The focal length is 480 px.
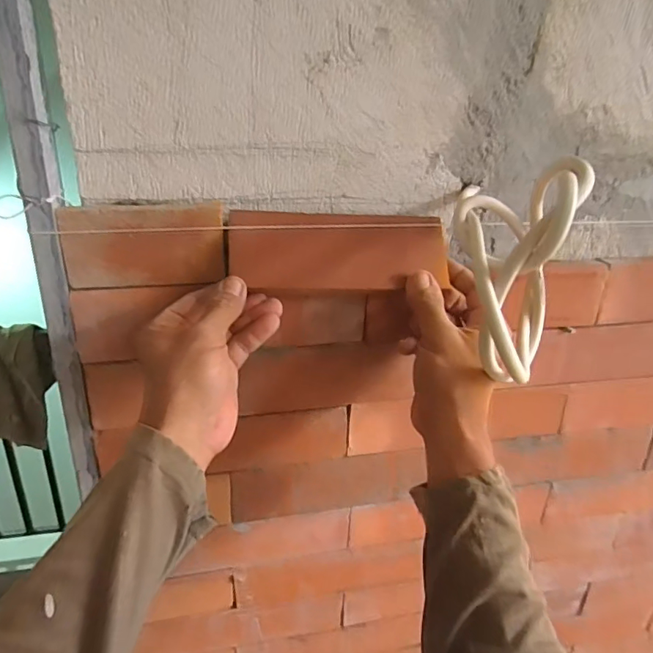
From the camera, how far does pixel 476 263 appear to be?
29.6 cm

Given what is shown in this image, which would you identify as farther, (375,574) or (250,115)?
(375,574)

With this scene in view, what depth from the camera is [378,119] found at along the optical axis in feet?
1.228

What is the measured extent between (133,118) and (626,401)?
21.44 inches

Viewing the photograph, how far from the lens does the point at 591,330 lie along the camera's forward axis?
1.567ft

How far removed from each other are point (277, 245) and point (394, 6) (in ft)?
0.626

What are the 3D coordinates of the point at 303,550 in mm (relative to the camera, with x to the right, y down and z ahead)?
(-25, 238, 525)

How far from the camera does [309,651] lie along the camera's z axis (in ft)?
1.931

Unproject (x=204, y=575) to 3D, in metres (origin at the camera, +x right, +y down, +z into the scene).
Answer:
(-0.127, 0.258, 0.507)

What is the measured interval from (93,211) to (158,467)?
0.616 feet

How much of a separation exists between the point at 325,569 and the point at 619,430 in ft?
1.168

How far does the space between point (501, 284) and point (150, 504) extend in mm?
238

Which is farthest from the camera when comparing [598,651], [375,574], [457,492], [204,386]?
[598,651]

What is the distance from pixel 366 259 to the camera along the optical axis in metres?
0.379

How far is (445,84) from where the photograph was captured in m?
0.375

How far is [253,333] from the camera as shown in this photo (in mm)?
359

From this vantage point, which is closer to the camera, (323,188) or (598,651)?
(323,188)

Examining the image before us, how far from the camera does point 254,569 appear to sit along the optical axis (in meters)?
0.520

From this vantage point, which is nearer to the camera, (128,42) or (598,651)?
(128,42)

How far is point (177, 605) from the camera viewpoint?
516 mm

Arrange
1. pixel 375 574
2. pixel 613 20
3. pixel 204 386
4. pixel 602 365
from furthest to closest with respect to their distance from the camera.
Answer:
pixel 375 574 → pixel 602 365 → pixel 613 20 → pixel 204 386

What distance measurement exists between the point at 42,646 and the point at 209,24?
383 mm

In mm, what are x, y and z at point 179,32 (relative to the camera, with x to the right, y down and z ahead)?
(-101, -202, 323)
